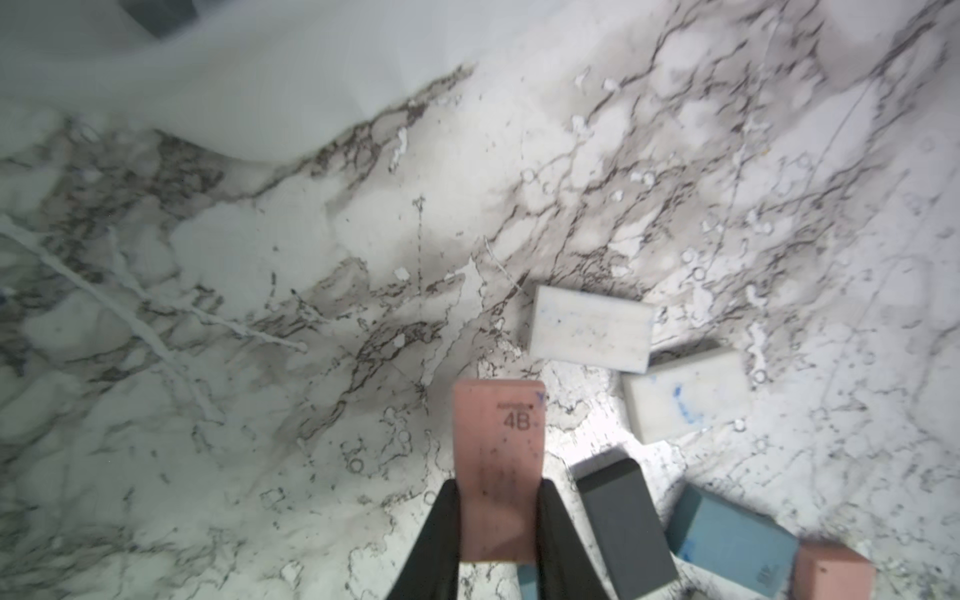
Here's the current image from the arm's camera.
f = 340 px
How big is the pink eraser at pixel (x=498, y=407) along its longest side? Give it in mm.
Answer:
About 42 millimetres.
How much is the width of the pink eraser at pixel (x=498, y=407)? Give it in mm.
Answer:
About 22 millimetres.
Distance, the black eraser at pixel (x=621, y=513) to the pink eraser at pixel (x=498, y=407)? Give it in mm.
Answer:
About 80 millimetres.
i need the depth for the black eraser at pixel (x=621, y=513)
Give it in mm.
Answer:
About 125 millimetres.
